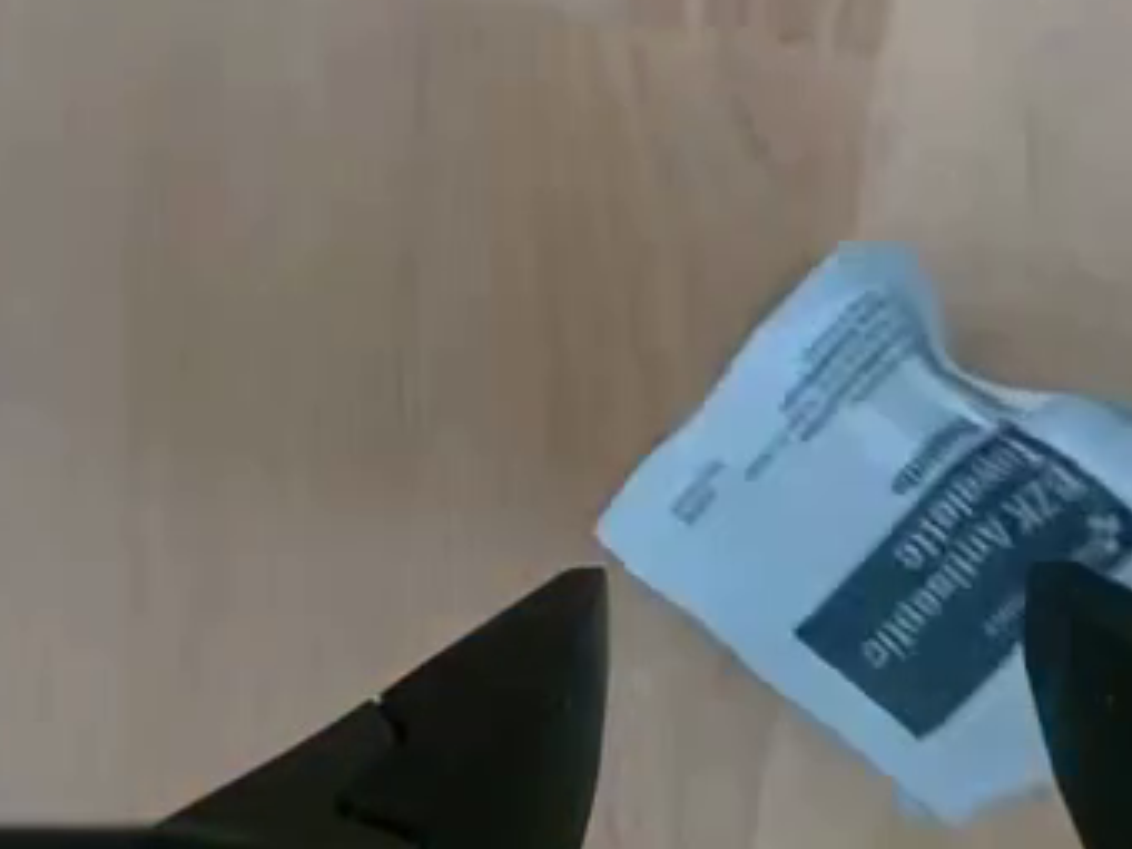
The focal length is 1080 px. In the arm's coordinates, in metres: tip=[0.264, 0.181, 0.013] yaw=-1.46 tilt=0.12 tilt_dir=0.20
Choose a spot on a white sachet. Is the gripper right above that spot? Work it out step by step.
White sachet: at (843, 516)
Where the gripper would land: (809, 585)
Gap right in the image ≈ 0.003 m
Gap up in the image ≈ 0.008 m
Image right, in the arm's axes = (cos(yaw), sin(yaw)) = (cos(-1.46), sin(-1.46)) = (0.111, -0.994)
Image up, in the arm's axes = (-sin(yaw), cos(yaw)) = (0.994, 0.111)
Move = gap right × image right + gap up × image up = 0.003 × (0.111, -0.994) + 0.008 × (0.994, 0.111) = (0.008, -0.002) m
New position = tip + move = (0.264, 0.181) + (0.008, -0.002) = (0.272, 0.179) m
Length of the move = √(0.008² + (-0.002)²) = 0.008 m
Lined up (within 0.02 m)? 0.008 < 0.02, so yes
